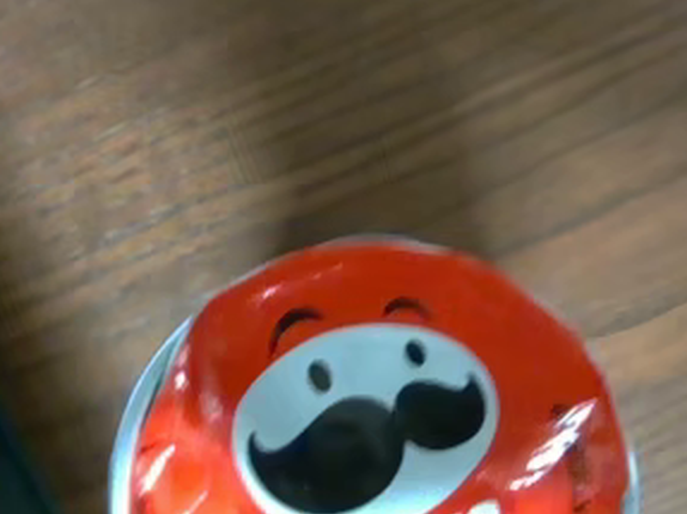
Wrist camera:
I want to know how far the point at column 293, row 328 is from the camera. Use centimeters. 10.4
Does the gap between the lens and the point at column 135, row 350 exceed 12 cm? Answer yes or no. yes
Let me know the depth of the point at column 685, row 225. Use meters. 0.198
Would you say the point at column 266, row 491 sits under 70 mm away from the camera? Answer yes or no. no
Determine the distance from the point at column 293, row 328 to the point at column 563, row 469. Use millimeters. 41
